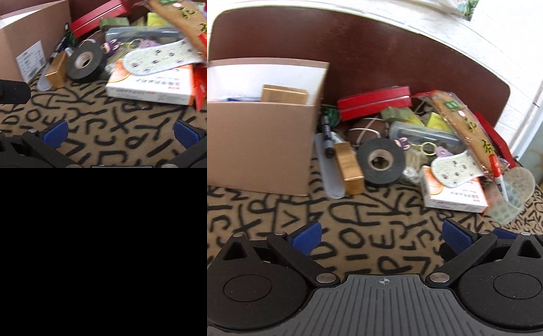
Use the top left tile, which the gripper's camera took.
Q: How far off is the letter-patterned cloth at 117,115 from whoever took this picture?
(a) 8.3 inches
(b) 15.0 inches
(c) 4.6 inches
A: a
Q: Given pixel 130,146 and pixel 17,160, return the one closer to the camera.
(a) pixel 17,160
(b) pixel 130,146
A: a
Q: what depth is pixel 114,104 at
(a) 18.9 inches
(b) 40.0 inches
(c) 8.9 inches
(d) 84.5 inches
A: c
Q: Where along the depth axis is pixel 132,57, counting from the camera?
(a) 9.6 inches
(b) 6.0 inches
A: a
